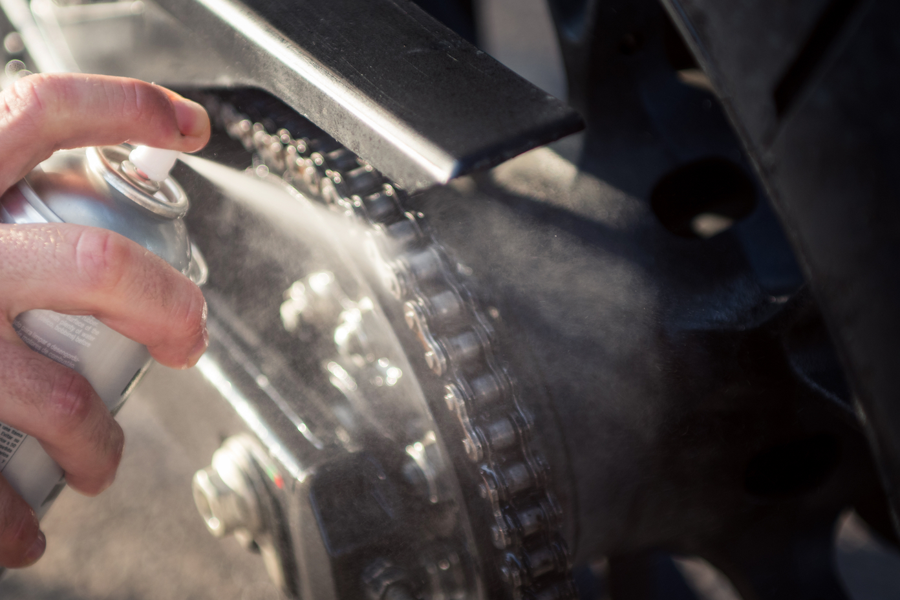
the hex bolt at 230,491 camera range (centimeters):
40.3
